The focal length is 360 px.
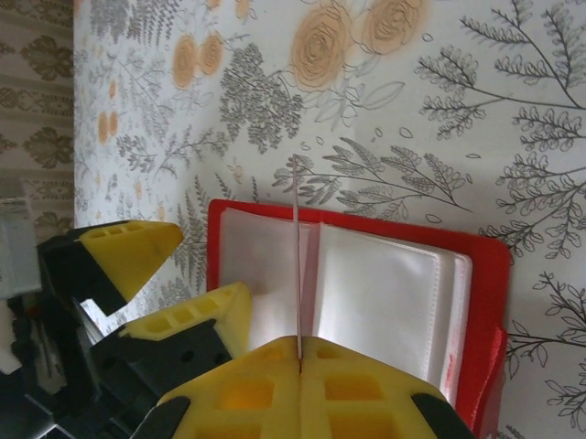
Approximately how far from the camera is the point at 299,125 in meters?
0.191

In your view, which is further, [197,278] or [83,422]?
[197,278]

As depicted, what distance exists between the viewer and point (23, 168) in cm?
57.0

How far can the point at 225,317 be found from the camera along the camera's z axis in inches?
6.37

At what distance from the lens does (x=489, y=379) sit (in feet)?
0.402

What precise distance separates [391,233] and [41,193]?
64.5 cm

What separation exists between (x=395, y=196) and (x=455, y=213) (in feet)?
0.087

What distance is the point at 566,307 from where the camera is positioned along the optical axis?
0.110 m

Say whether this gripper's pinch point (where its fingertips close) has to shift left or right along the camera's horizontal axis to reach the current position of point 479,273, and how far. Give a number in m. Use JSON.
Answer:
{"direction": "right", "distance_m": 0.064}

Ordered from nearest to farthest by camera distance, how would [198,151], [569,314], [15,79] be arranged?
[569,314] < [198,151] < [15,79]

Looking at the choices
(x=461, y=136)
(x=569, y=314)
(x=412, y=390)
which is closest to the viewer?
(x=412, y=390)

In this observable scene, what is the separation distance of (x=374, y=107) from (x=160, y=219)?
9.23 inches

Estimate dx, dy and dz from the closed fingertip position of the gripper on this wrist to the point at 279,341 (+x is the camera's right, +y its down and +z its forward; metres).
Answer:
(-0.005, -0.006, -0.007)

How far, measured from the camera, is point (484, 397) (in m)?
0.124

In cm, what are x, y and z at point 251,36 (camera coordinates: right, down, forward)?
(-2.7, -11.2, 21.8)

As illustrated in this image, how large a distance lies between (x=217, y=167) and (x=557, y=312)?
0.207 meters

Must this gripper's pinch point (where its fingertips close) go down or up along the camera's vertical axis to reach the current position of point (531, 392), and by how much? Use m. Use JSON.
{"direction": "down", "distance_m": 0.022}

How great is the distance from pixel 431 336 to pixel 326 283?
2.25 inches

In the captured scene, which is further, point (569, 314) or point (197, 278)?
point (197, 278)

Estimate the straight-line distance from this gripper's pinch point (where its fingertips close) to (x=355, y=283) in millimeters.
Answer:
76

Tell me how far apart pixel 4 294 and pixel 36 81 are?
57.1cm

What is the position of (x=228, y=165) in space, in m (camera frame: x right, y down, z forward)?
(-0.045, -0.036, 0.241)

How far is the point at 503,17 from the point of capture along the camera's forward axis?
4.69 inches

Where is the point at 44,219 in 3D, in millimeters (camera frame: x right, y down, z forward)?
(-428, 1, 602)

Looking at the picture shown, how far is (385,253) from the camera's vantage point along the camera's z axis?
0.493ft

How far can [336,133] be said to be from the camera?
6.82 inches
